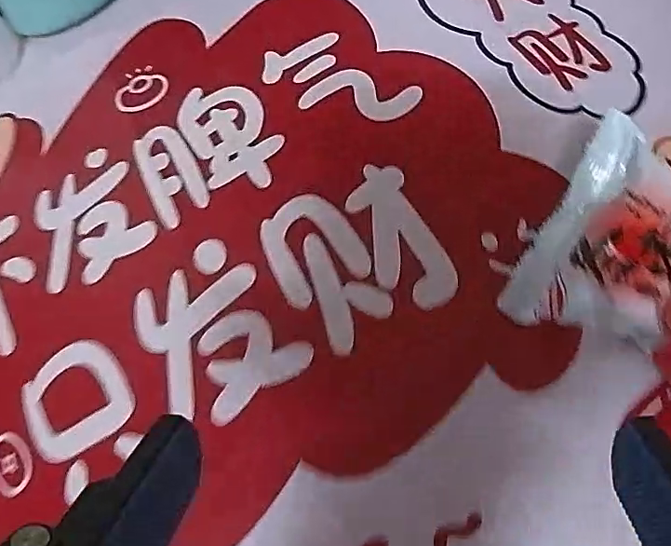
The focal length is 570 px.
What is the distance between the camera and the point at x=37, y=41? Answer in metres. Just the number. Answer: 0.364
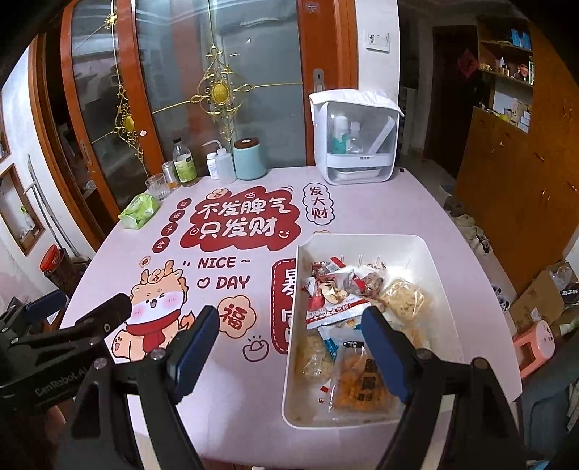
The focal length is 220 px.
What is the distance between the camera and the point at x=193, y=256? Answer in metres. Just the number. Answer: 0.516
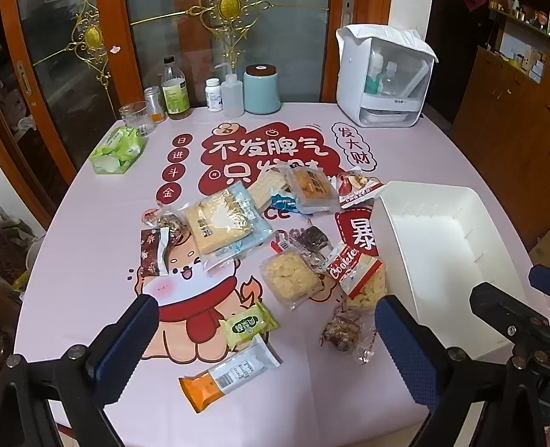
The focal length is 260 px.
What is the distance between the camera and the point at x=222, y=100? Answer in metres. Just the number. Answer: 0.699
